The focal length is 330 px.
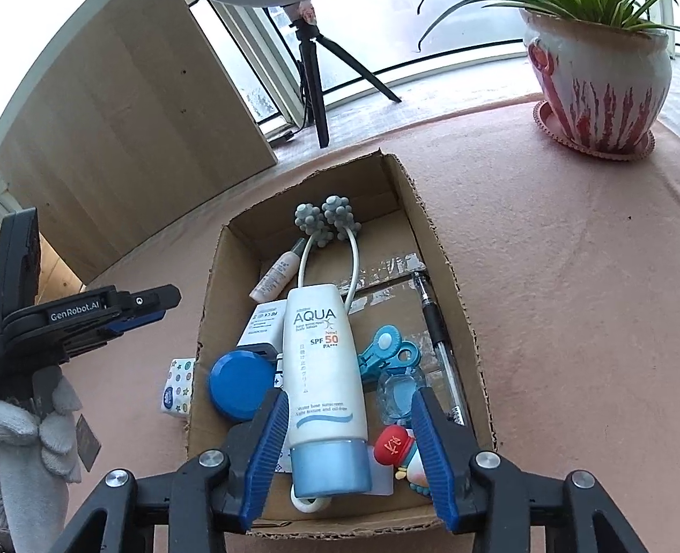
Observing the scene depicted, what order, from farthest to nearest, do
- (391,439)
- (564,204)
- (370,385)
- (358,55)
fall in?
(358,55), (564,204), (370,385), (391,439)

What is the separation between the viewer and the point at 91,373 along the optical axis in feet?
1.27

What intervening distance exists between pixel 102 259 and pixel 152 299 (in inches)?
20.29

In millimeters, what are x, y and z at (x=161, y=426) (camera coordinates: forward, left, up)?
(269, 180, -144)

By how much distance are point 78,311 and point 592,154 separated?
446mm

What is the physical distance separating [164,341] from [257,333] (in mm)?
184

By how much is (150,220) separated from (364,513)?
57.4 centimetres

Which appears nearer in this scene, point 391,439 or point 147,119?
point 391,439

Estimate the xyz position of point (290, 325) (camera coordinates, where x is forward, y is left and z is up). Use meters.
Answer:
(0.215, 0.033, -0.032)

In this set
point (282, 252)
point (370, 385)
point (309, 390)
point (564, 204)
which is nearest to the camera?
point (309, 390)

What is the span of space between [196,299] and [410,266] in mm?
250

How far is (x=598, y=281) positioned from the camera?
0.609 feet

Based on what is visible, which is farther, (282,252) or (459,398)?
(282,252)

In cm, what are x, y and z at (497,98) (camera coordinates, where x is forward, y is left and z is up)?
(37.8, -21.6, 25.5)

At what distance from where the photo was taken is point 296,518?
17.2 cm

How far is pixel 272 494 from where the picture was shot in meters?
0.19

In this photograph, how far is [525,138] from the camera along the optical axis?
30.3 centimetres

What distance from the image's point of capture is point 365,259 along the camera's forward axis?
0.28 meters

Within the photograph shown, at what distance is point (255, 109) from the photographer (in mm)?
567

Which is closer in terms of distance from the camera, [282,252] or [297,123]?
[282,252]

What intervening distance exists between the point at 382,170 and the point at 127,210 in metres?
0.49

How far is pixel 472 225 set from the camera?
0.26m

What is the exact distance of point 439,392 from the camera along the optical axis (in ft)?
0.61
